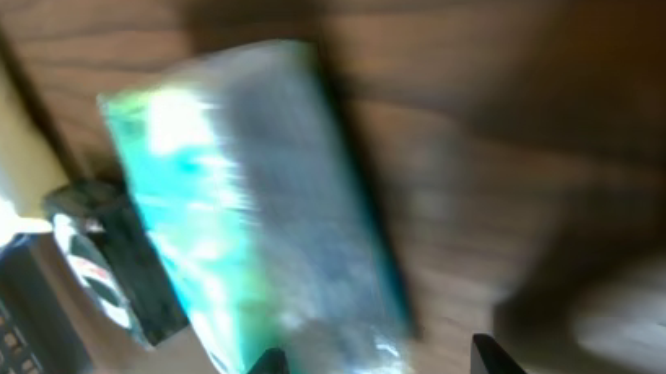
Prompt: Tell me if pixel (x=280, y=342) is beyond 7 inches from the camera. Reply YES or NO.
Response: NO

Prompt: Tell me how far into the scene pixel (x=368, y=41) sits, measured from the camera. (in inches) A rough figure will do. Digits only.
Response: 3

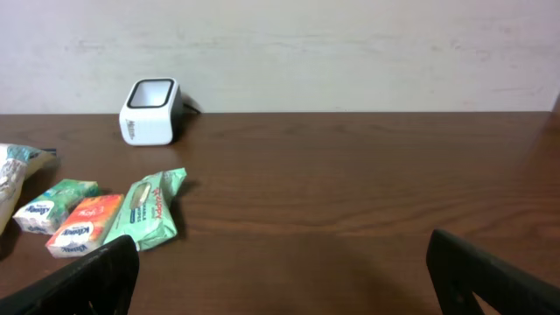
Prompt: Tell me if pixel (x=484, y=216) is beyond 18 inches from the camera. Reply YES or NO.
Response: NO

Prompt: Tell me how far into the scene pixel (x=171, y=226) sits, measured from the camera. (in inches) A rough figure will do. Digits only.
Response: 12

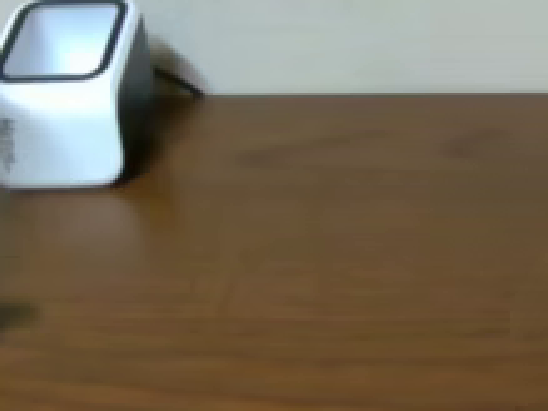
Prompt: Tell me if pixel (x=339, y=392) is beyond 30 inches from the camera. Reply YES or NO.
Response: NO

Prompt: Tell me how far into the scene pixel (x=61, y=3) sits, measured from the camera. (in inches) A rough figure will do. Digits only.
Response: 22

